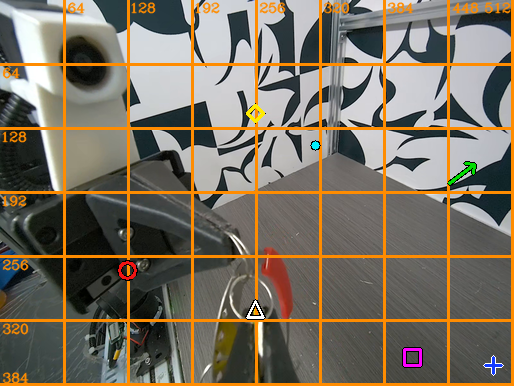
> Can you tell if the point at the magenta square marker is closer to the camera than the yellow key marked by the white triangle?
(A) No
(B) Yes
A
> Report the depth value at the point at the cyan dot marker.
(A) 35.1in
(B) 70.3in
A
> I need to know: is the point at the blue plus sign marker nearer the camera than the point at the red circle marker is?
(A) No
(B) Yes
A
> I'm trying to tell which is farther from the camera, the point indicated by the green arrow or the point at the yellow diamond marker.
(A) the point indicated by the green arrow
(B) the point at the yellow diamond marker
B
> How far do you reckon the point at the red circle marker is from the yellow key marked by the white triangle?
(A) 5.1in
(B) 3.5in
B
